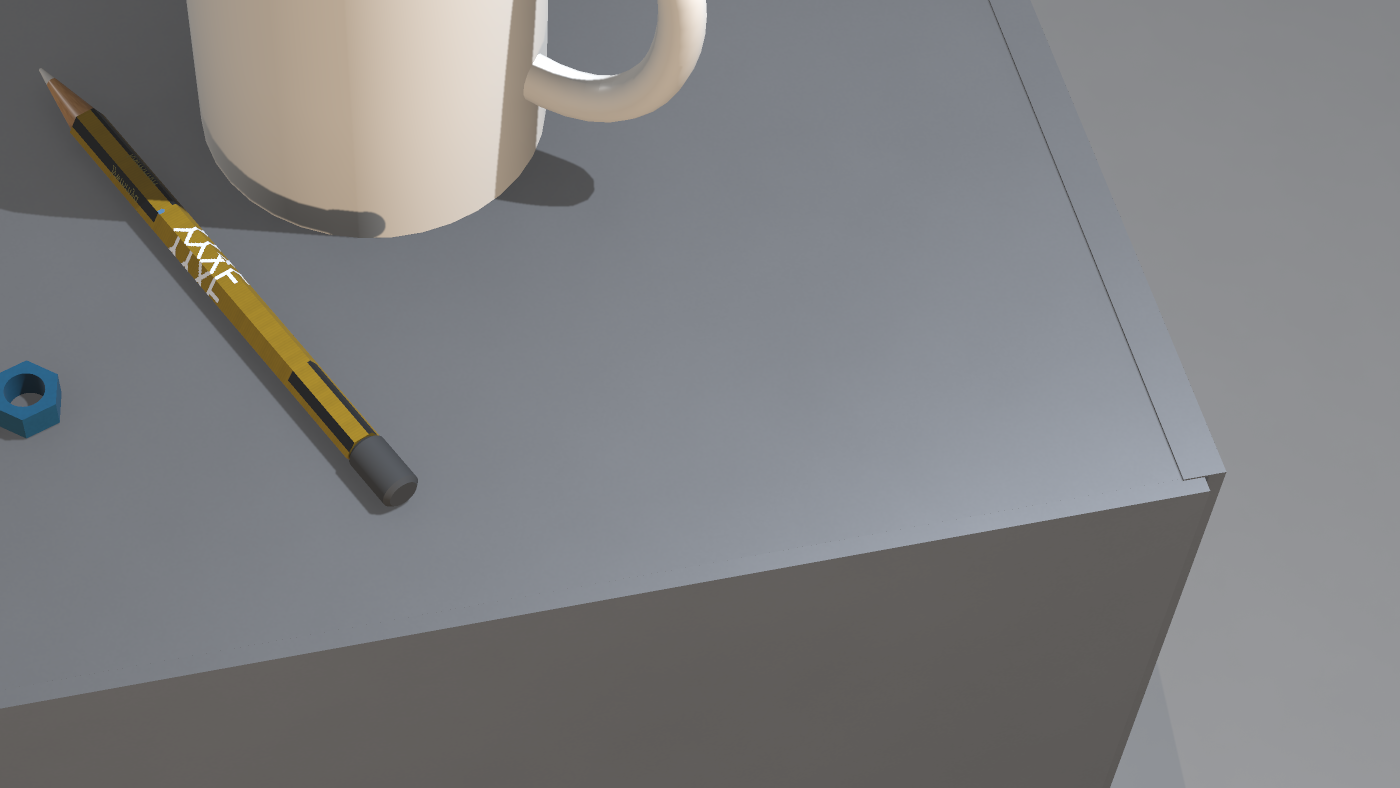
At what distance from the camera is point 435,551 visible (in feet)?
1.887

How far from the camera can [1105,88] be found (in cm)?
209.0

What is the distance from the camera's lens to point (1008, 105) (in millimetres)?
652

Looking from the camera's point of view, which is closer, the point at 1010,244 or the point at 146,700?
the point at 146,700

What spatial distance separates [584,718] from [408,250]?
106mm

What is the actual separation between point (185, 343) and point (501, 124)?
8.0cm

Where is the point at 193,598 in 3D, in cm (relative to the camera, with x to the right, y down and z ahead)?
(-9.9, 4.0, 56.6)

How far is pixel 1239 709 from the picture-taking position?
1.798 meters

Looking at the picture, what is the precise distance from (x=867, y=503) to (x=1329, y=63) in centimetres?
160.9

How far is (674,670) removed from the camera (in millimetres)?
601

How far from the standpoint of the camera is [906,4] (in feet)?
2.192

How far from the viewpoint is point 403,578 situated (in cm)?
57.1

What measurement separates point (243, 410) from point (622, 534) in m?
0.082

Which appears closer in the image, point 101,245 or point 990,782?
point 101,245

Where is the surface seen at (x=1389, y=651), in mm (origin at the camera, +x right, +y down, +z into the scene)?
(434, 162, 1828)

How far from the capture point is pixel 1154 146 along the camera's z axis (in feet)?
6.760

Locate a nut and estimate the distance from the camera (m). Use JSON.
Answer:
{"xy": [34, 413], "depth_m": 0.580}
